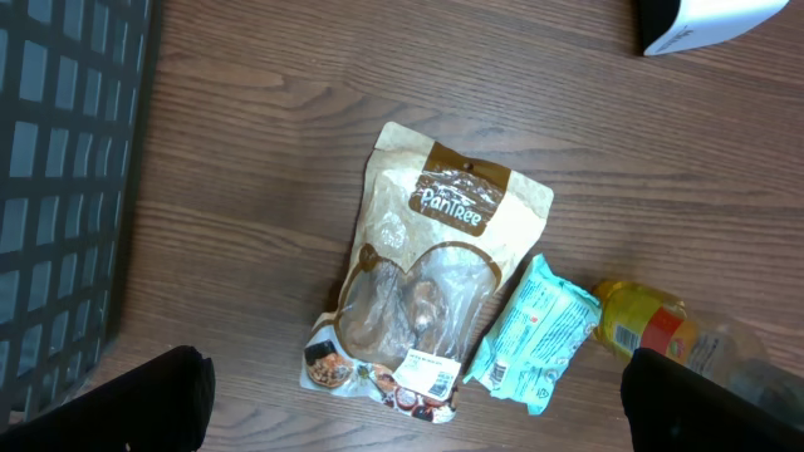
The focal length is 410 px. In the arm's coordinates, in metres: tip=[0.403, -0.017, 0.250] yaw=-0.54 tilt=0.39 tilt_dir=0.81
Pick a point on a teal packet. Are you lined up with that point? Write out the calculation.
Teal packet: at (543, 327)
Where the gripper would land: (377, 247)
Offset right in the image ≈ 0.139 m
Offset up in the image ≈ -0.068 m
Image right, in the arm's axes = (cos(yaw), sin(yaw)) = (cos(-0.54), sin(-0.54)) = (0.858, -0.514)
Image up, in the arm's axes = (-sin(yaw), cos(yaw)) = (0.514, 0.858)
Move = offset right × image right + offset up × image up = 0.139 × (0.858, -0.514) + (-0.068) × (0.514, 0.858) = (0.084, -0.130) m
New position = tip + move = (0.403, -0.017) + (0.084, -0.130) = (0.487, -0.147) m
Length of the move = √(0.084² + (-0.130)²) = 0.155 m
Lined up (within 0.02 m)? 0.155 ≥ 0.02, so no
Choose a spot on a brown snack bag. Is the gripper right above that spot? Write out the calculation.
Brown snack bag: at (454, 211)
Where the gripper would land: (377, 247)
Offset right in the image ≈ 0.063 m
Offset up in the image ≈ 0.027 m
Image right, in the arm's axes = (cos(yaw), sin(yaw)) = (cos(-0.54), sin(-0.54)) = (0.858, -0.514)
Image up, in the arm's axes = (-sin(yaw), cos(yaw)) = (0.514, 0.858)
Move = offset right × image right + offset up × image up = 0.063 × (0.858, -0.514) + 0.027 × (0.514, 0.858) = (0.068, -0.009) m
New position = tip + move = (0.403, -0.017) + (0.068, -0.009) = (0.471, -0.026) m
Length of the move = √(0.068² + (-0.009)²) = 0.069 m
Lined up (within 0.02 m)? 0.069 ≥ 0.02, so no
